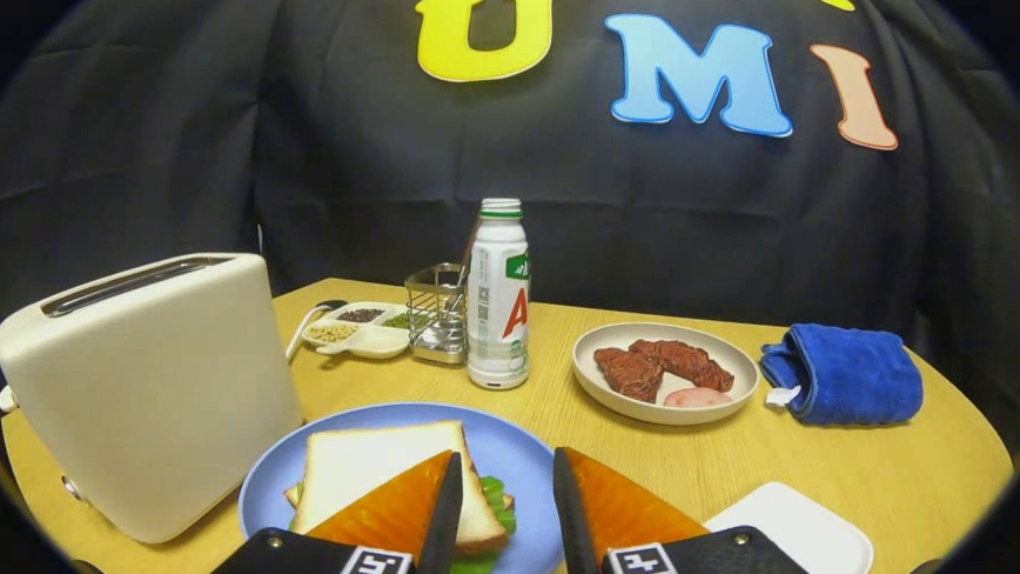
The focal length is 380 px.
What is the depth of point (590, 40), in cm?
54.8
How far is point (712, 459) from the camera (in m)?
0.25
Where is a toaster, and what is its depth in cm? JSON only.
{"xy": [189, 319], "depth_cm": 15.1}
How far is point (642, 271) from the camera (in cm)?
64.5
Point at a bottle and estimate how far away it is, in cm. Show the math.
Pixel: (497, 289)
Endpoints: (468, 293), (528, 293)
Span in pixels = 528 - 468 = 60 px
Real span ≈ 5.6 cm
Depth = focal length × real span / span in pixels = 380 × 5.6 / 60 = 35.5 cm
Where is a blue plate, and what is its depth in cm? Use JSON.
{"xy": [514, 456], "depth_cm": 25.0}
